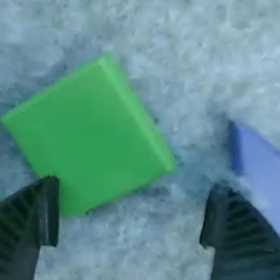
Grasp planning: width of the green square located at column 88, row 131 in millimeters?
36
